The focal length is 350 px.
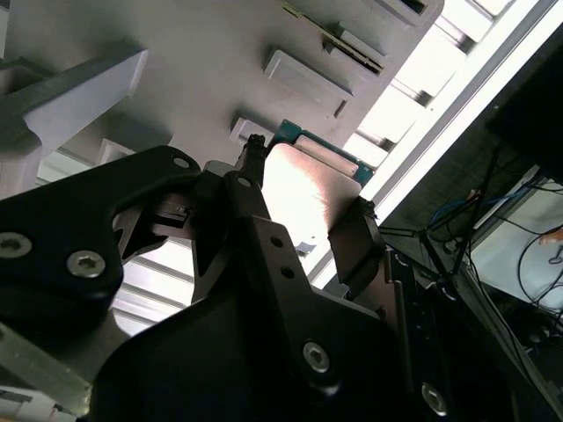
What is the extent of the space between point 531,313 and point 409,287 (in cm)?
184.7

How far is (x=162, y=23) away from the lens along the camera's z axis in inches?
8.07

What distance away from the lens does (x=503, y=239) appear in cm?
121.0

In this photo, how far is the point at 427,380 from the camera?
70mm

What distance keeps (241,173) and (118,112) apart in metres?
0.165

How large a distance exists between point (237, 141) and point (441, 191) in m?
1.194

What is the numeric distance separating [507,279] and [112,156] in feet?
4.962

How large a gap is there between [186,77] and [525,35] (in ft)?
0.705

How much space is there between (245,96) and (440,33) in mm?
129

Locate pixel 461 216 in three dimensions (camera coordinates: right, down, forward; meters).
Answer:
(0.642, 0.026, 1.230)

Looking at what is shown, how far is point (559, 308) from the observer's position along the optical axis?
1.430 m

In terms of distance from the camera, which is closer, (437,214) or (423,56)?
(423,56)

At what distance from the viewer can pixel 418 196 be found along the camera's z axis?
50.15 inches

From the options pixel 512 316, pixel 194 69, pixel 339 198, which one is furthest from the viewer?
pixel 512 316

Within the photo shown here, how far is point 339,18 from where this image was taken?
0.204 meters

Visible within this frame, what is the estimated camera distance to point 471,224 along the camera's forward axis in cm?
107.1

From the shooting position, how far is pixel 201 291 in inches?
3.80

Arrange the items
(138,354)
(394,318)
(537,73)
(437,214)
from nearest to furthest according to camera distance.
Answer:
(138,354) < (394,318) < (537,73) < (437,214)

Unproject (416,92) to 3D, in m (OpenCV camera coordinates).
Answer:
(0.093, -0.080, 0.237)

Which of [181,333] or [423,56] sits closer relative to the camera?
[181,333]

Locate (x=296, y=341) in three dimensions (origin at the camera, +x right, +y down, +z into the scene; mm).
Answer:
(3, 24, 63)

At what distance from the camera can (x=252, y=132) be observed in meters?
0.233
